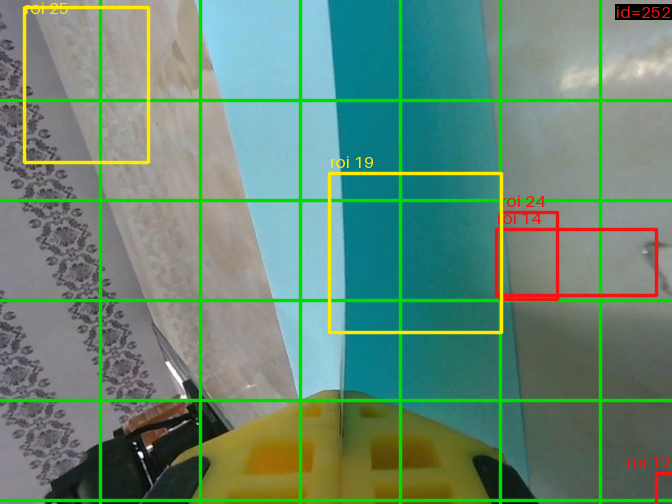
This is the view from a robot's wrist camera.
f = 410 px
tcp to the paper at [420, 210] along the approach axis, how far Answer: 0.7 cm
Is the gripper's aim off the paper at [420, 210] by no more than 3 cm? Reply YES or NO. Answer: NO
